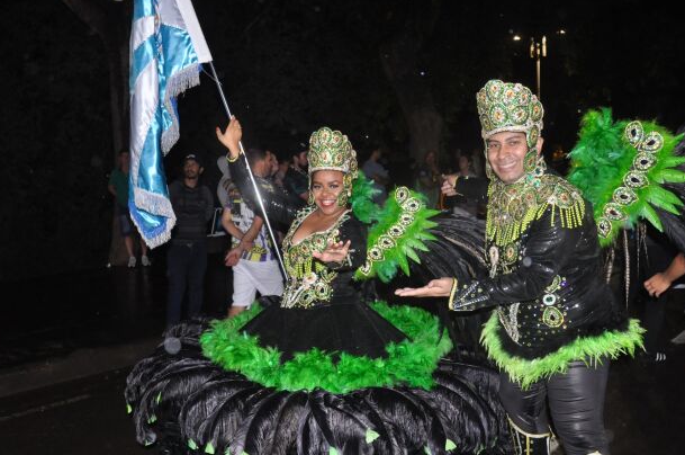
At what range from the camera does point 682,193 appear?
12.3ft

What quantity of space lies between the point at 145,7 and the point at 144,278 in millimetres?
8422

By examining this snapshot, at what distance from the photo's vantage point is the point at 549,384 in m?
3.78

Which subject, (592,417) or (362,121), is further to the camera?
(362,121)

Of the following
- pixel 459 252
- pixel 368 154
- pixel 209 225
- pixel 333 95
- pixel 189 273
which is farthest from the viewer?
pixel 368 154

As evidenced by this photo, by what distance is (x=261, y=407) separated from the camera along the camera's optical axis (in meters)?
3.79

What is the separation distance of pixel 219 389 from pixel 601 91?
28064mm

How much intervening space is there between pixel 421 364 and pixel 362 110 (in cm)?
1617

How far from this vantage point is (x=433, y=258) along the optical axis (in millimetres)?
4559

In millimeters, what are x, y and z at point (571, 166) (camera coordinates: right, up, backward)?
(1220, 326, -4153)

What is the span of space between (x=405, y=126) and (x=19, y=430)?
789 inches

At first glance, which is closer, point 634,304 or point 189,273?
point 189,273

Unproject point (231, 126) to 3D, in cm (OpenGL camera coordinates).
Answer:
(-75, 68, -527)

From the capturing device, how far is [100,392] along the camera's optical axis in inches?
281

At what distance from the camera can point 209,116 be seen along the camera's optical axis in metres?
16.5

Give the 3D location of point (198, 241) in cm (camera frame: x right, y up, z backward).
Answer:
(-153, -15, -829)

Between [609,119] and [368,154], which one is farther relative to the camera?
[368,154]

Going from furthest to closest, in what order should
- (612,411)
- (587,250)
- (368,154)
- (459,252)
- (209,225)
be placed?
(368,154) > (209,225) > (612,411) > (459,252) > (587,250)

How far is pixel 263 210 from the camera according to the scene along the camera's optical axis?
5266 millimetres

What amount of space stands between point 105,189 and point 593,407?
45.9 ft

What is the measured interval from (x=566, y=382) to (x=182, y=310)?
718cm

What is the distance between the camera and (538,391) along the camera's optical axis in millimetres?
3946

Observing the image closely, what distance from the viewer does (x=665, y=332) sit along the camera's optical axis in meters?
8.82
